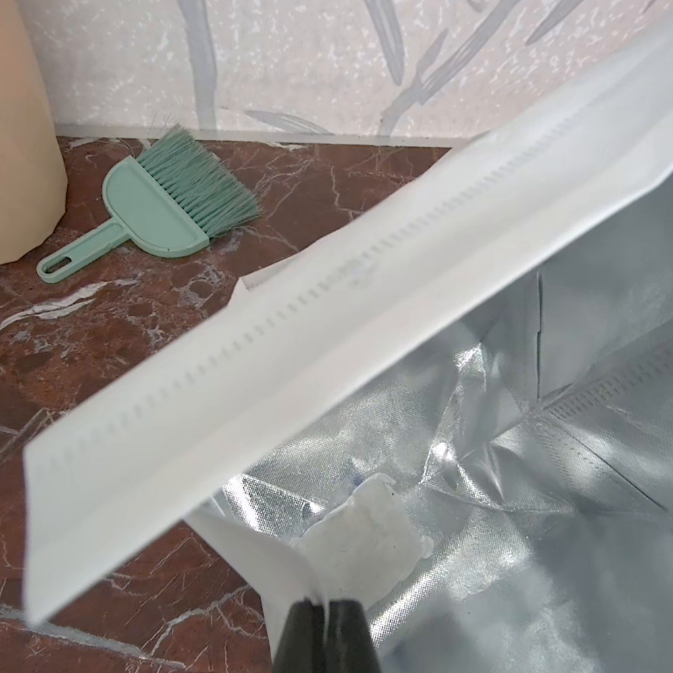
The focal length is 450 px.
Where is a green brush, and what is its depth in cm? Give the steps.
Pixel: (174, 200)
Edge pixels: (46, 281), (222, 166)
Span in pixels = √((222 − 46)² + (281 − 166)²) = 210 px
Real span ≈ 18.9 cm
Depth = focal length × real span / span in pixels = 450 × 18.9 / 210 = 40.5 cm
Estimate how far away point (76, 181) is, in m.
0.436
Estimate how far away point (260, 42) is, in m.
0.441
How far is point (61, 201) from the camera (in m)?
0.407
